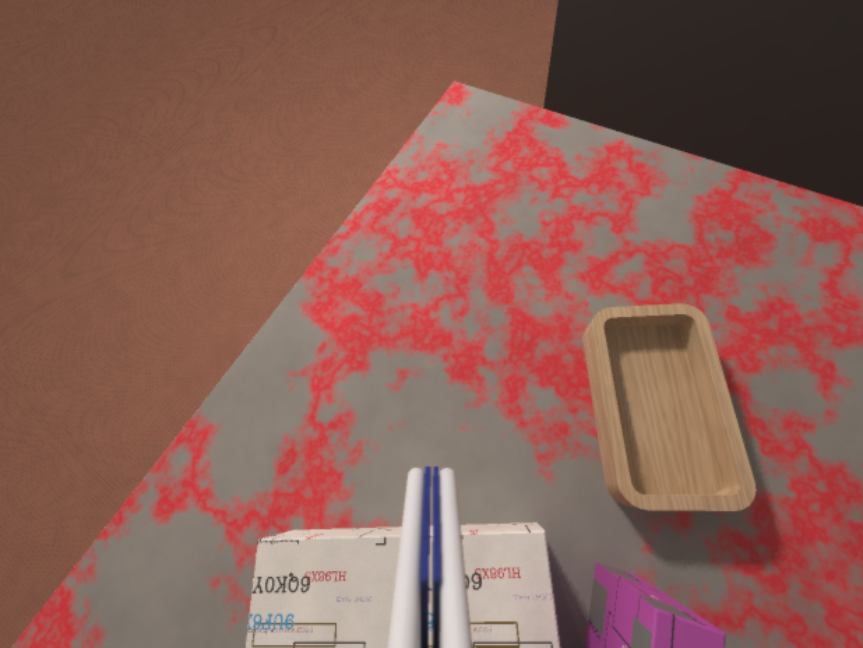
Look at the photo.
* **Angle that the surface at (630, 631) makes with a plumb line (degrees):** 0
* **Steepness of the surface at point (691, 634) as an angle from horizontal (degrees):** 0
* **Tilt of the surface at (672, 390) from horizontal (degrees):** 0
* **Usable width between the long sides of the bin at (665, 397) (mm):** 56
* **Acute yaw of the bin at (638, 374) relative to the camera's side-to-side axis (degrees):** 90
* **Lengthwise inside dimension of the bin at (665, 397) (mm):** 106
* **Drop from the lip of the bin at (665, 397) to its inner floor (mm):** 20
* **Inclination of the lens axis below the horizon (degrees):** 67
